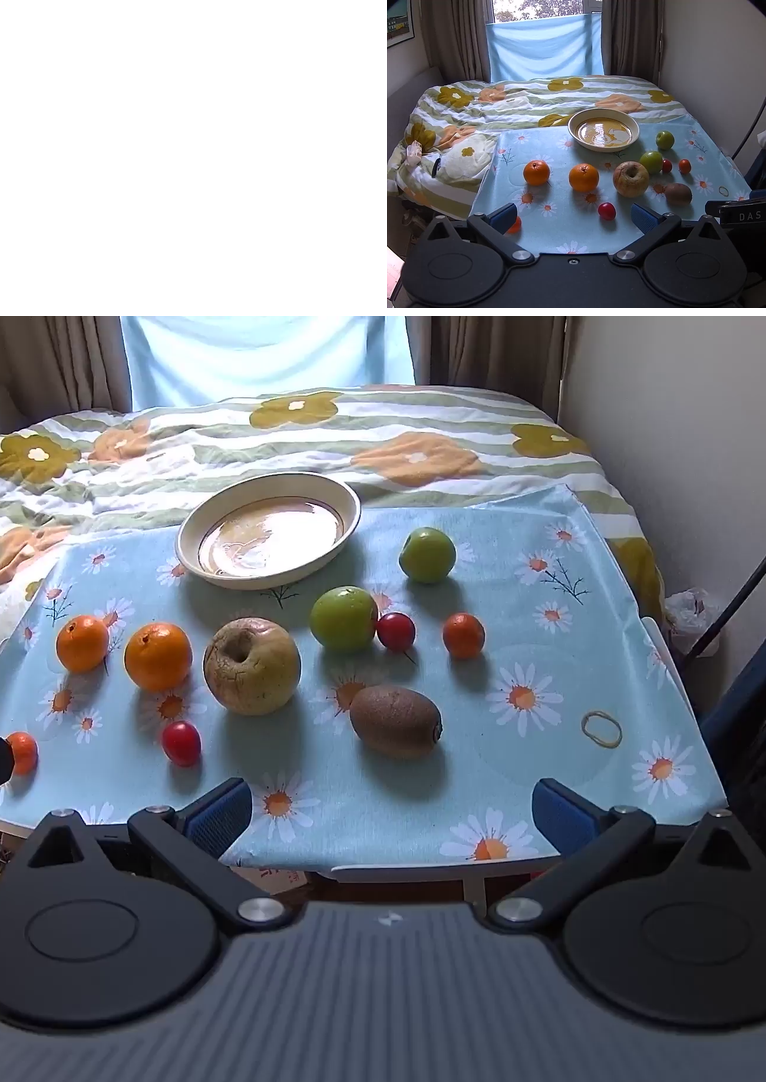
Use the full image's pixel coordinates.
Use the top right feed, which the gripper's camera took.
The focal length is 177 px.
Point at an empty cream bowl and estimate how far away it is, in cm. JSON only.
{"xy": [604, 129], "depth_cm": 50.3}
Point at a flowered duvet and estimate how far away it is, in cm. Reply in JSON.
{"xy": [481, 111], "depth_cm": 103.1}
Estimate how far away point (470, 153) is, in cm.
73.0
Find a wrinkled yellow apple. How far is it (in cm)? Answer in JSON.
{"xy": [630, 179], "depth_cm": 31.1}
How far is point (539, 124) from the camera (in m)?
0.887
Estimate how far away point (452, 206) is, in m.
0.666
